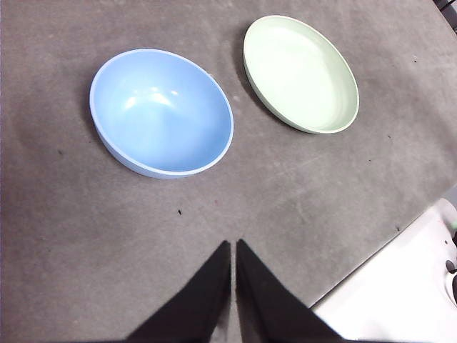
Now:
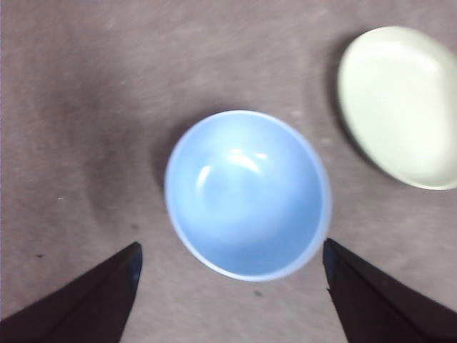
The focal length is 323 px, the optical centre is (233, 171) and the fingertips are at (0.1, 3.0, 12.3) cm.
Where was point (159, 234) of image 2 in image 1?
[85, 160]
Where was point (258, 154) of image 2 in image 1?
[172, 91]
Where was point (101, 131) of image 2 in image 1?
[29, 73]
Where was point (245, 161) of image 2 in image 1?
[162, 99]
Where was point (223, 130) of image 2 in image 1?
[141, 66]
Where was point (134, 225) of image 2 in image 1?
[60, 151]
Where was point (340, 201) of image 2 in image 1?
[249, 143]
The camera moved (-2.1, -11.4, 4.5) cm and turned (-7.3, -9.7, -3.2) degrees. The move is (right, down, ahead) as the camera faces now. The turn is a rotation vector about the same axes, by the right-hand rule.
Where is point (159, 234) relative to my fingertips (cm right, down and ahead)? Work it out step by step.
Same point in image 1: (85, 160)
Lens distortion: small
Corrected for the turn = (85, 160) rotated by (7.3, 9.7, 3.2) degrees = (147, 114)
Parallax in y = 114 - 234 = -120 px
Pixels from centre = 114 - 171 = -57 px
Depth = (focal length * move down - pixels from centre * move ahead) / parallax = (323 * (-11.4) - (-57) * 4.5) / (-120) = (-3682.2 - (-256.5)) / (-120) = -3425.7 / (-120) = 28.5 cm
Right of the camera = (x - centre x) * depth / focal length = (159 - 233) * 28.5 / 323 = -6.5 cm
Down from the camera = (y - centre y) * depth / focal length = (234 - 171) * 28.5 / 323 = 5.6 cm
Offset = (right, down, depth) - fingertips = (-6.5, 5.6, 28.5) - (0.1, 3.0, 12.3) = (-6.6, 2.6, 16.2) cm
Between the fingers? no
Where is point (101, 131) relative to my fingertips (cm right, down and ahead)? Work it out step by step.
Same point in image 1: (29, 73)
Lens distortion: small
Corrected for the turn = (29, 73) rotated by (7.3, 9.7, 3.2) degrees = (98, 27)
Parallax in y = 27 - 131 = -104 px
Pixels from centre = 27 - 171 = -144 px
Depth = (focal length * move down - pixels from centre * move ahead) / parallax = (323 * (-11.4) - (-144) * 4.5) / (-104) = (-3682.2 - (-648)) / (-104) = -3034.2 / (-104) = 29.2 cm
Right of the camera = (x - centre x) * depth / focal length = (101 - 233) * 29.2 / 323 = -11.9 cm
Down from the camera = (y - centre y) * depth / focal length = (131 - 171) * 29.2 / 323 = -3.6 cm
Offset = (right, down, depth) - fingertips = (-11.9, -3.6, 29.2) - (0.1, 3.0, 12.3) = (-12.0, -6.6, 16.9) cm
Between the fingers? no
